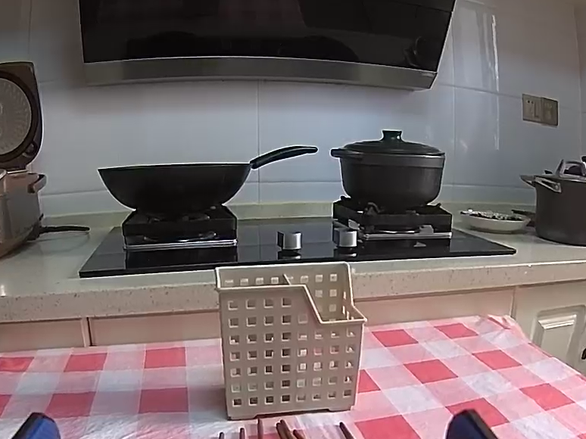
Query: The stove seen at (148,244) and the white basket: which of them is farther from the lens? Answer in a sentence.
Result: In this photo, of the stove seen at (148,244) and the white basket, the more distant one is the stove.
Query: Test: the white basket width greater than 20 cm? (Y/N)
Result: N
